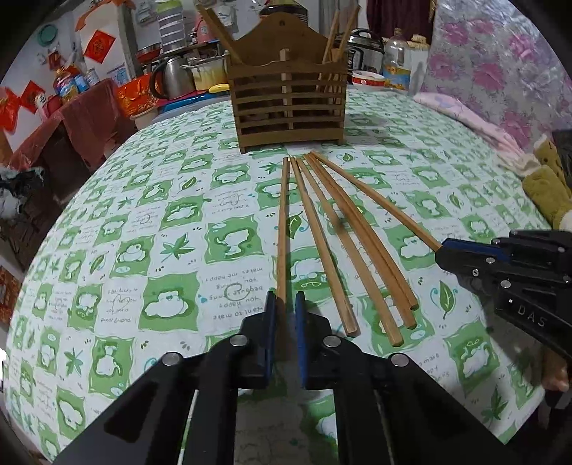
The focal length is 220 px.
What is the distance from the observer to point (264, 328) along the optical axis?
0.08 m

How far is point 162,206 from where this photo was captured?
198 mm

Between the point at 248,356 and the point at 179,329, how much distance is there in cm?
7.0

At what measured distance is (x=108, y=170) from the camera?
0.29 metres

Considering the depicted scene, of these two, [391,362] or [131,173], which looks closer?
[391,362]

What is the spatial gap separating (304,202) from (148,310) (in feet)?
0.49

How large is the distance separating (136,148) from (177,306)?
0.41m

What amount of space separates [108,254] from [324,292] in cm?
19.3

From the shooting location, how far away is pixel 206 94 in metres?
0.66

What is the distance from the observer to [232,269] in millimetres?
145

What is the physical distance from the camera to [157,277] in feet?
0.46

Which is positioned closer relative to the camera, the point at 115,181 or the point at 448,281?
the point at 448,281

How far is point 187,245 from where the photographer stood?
6.32 inches

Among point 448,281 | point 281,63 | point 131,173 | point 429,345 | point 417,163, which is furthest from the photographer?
point 131,173

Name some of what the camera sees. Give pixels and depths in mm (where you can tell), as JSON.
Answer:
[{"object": "slatted wooden utensil holder", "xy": [290, 107], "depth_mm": 232}, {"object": "round table", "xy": [143, 222], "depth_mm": 183}, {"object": "kettle", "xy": [168, 77], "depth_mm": 676}, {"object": "pink cloth", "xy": [461, 114]}, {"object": "plush toy", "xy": [547, 179]}]

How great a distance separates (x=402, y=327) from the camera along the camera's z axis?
11.2 centimetres

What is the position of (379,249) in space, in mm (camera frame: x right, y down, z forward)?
(66, 5, 149)

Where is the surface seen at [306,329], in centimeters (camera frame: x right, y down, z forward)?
(0.8, 3.5, 8.4)
